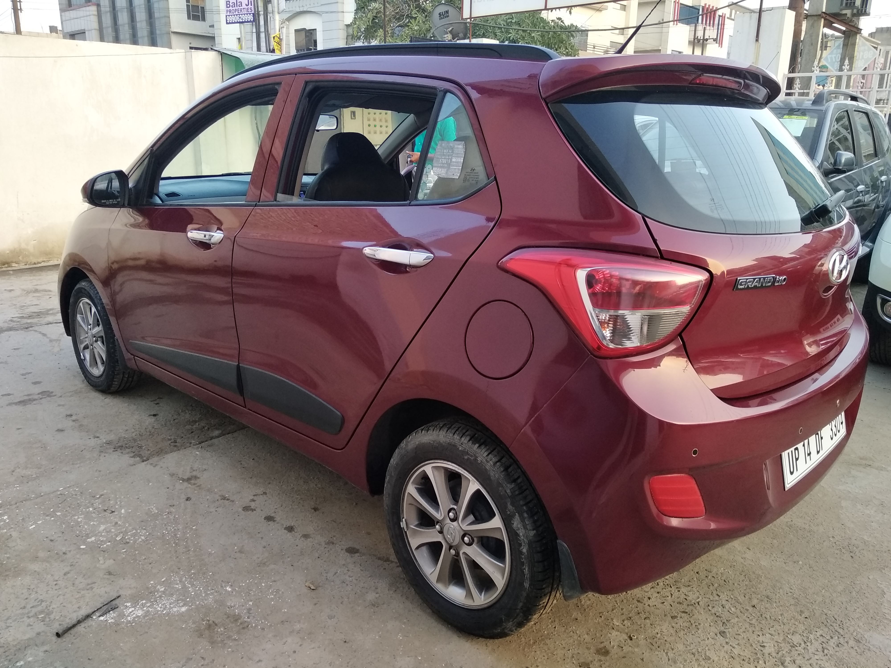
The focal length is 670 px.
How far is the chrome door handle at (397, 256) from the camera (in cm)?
167.7
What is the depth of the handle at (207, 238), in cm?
237.3
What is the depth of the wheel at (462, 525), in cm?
175.3
